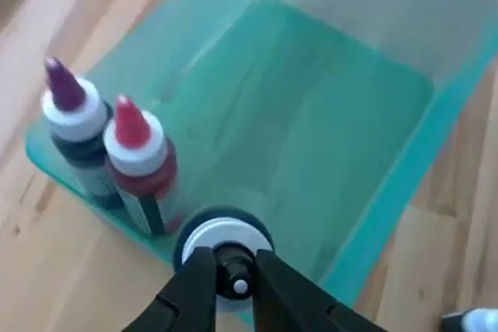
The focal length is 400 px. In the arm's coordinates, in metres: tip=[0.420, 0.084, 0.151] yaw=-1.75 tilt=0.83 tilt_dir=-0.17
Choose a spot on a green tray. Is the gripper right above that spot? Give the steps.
Green tray: at (304, 76)
Going straight down, the gripper lands at: (242, 272)
Gap right in the picture ≈ 0.065 m
Gap up in the picture ≈ 0.199 m
Picture right, in the arm's axes = (cos(yaw), sin(yaw)) = (cos(-1.75), sin(-1.75)) = (-0.178, -0.984)
Picture up, in the arm's axes = (-sin(yaw), cos(yaw)) = (0.984, -0.178)
Move = gap right × picture right + gap up × picture up = 0.065 × (-0.178, -0.984) + 0.199 × (0.984, -0.178) = (0.184, -0.099) m
New position = tip + move = (0.420, 0.084) + (0.184, -0.099) = (0.604, -0.015) m
Length of the move = √(0.184² + (-0.099)²) = 0.209 m
Lined up (within 0.02 m)? 0.209 ≥ 0.02, so no
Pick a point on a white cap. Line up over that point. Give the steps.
White cap: at (491, 323)
Going straight down, the gripper lands at: (242, 272)
Gap right in the picture ≈ 0.133 m
Gap up in the picture ≈ 0.005 m, ignoring height (the point only appears below the landing spot because of the viewpoint)
Picture right, in the arm's axes = (cos(yaw), sin(yaw)) = (cos(-1.75), sin(-1.75)) = (-0.178, -0.984)
Picture up, in the arm's axes = (-sin(yaw), cos(yaw)) = (0.984, -0.178)
Move = gap right × picture right + gap up × picture up = 0.133 × (-0.178, -0.984) + 0.005 × (0.984, -0.178) = (-0.019, -0.132) m
New position = tip + move = (0.420, 0.084) + (-0.019, -0.132) = (0.401, -0.048) m
Length of the move = √((-0.019)² + (-0.132)²) = 0.133 m
Already lined up (within 0.02 m)? 0.133 ≥ 0.02, so no
